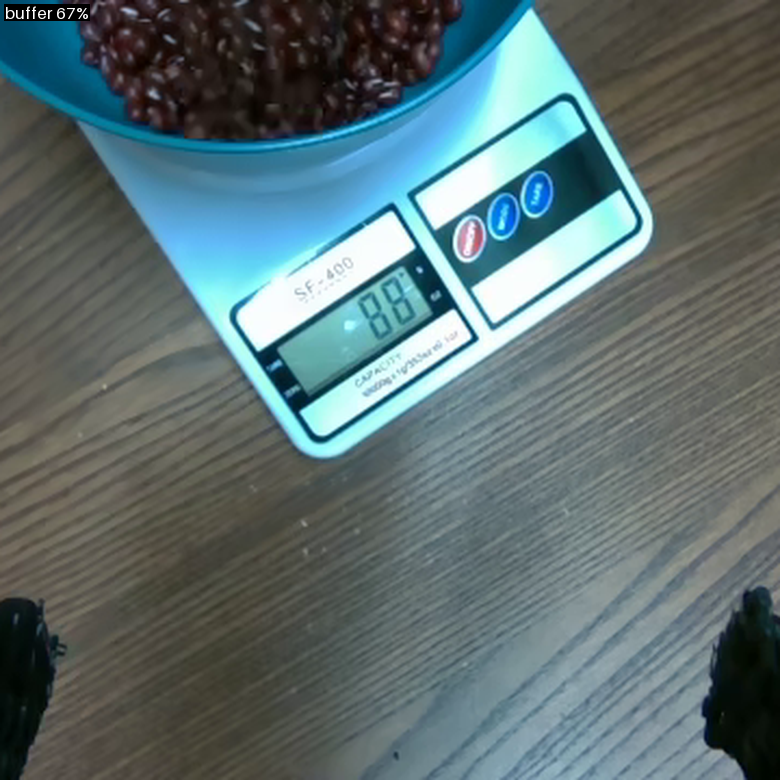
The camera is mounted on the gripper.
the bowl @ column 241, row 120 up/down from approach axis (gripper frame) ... up by 5 centimetres
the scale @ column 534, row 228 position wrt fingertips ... right by 5 centimetres, up by 1 centimetre and forward by 18 centimetres
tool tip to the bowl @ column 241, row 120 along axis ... 15 centimetres
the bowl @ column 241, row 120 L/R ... left
